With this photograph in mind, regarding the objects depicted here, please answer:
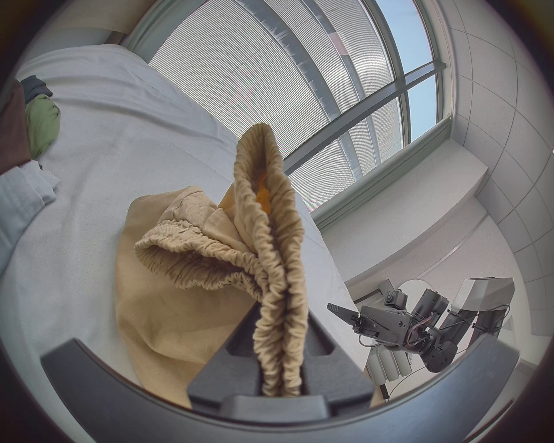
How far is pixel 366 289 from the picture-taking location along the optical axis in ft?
6.471

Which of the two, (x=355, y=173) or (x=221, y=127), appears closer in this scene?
(x=221, y=127)

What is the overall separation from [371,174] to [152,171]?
1.937 metres

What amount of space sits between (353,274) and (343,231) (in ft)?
1.920

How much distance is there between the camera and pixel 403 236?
148.3 cm

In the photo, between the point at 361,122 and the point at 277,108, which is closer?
the point at 277,108

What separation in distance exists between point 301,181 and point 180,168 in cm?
132.0

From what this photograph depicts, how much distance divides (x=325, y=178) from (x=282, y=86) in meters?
0.994

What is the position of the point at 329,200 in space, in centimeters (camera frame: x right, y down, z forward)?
(64.5, -26.4, 176.0)

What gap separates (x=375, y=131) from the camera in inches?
48.32

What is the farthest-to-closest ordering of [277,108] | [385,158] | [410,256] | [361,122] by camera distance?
1. [410,256]
2. [385,158]
3. [361,122]
4. [277,108]

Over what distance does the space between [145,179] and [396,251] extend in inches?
84.94

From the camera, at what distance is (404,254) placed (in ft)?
5.566

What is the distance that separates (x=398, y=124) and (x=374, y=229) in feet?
4.273

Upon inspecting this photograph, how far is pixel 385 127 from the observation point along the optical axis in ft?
3.938

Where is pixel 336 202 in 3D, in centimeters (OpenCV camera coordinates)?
(70.7, -23.4, 171.1)

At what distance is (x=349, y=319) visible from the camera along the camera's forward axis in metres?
0.232

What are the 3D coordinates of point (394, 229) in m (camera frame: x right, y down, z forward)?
(1.469, 0.094, 1.565)

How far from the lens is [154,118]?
294mm

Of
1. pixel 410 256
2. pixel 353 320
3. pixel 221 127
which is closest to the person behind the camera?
pixel 353 320

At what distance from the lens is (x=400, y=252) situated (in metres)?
1.571

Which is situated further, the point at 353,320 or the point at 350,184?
the point at 350,184

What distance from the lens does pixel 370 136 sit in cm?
125.9
